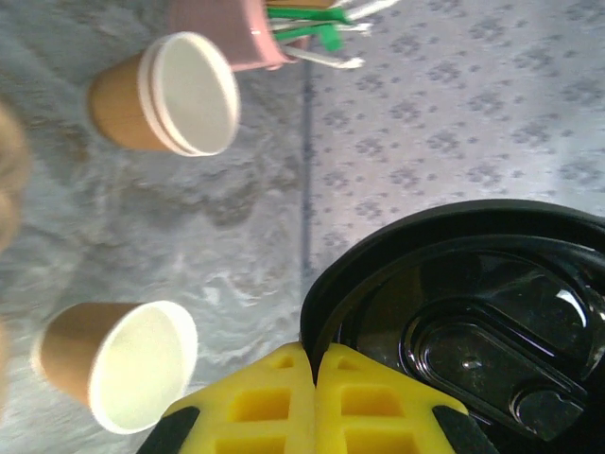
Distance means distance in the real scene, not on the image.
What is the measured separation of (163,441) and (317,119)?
71.9 centimetres

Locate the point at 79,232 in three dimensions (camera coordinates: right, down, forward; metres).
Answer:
(-0.187, 0.004, 0.303)

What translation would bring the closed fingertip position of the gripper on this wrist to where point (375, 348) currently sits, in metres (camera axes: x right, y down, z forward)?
(0.017, -0.003, 0.006)

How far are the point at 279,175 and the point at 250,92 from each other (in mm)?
133

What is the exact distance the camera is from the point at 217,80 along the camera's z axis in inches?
11.95

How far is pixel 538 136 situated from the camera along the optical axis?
0.56 meters

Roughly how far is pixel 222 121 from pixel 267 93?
26.4 cm

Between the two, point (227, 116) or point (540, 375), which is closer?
point (540, 375)

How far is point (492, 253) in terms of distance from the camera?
87mm

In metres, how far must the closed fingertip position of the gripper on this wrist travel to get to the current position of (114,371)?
0.23

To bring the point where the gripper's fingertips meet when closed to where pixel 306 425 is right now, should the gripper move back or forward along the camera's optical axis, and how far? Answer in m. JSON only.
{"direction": "back", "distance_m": 0.035}

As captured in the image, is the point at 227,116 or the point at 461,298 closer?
the point at 461,298

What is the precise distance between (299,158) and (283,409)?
0.59 metres

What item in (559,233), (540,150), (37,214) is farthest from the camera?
(540,150)

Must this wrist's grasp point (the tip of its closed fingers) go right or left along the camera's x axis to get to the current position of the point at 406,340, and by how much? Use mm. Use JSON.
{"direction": "right", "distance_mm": 25}

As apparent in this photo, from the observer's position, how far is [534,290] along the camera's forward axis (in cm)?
8.7

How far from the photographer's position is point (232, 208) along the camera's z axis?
1.576ft

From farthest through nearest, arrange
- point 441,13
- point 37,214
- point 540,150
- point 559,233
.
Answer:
point 441,13 → point 540,150 → point 37,214 → point 559,233

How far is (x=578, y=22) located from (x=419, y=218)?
26.23 inches

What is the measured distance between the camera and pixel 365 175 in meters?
0.69

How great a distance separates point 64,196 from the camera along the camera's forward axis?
291 millimetres

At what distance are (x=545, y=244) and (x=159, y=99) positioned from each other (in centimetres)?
24.0

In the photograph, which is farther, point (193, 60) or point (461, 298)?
point (193, 60)

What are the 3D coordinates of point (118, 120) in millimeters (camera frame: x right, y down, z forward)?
(-142, -80, 277)

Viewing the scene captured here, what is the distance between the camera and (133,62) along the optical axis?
0.26m

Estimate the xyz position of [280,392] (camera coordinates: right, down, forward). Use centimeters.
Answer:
(-0.5, 3.1, 7.0)

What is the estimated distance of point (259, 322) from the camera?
1.788 ft
